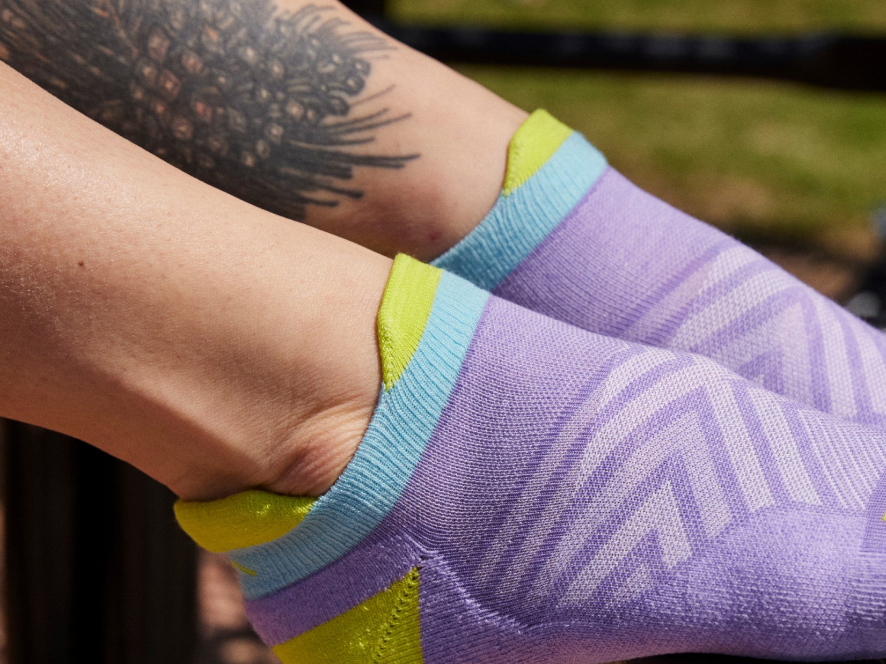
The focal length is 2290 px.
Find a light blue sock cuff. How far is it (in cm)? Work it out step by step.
Position in the image: (375, 452)
Edge pixels: (262, 599), (486, 293)
Size in the image = √((486 - 262)² + (599 - 293)²) = 379 px
Actual size ≈ 9.5 cm
Distance = focal length × actual size / size in the image = 2290 × 9.5 / 379 = 57.4 cm
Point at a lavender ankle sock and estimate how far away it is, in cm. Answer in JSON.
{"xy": [632, 519], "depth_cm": 55.6}
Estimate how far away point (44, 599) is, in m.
0.81
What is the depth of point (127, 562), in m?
0.79
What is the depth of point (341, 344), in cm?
56.9
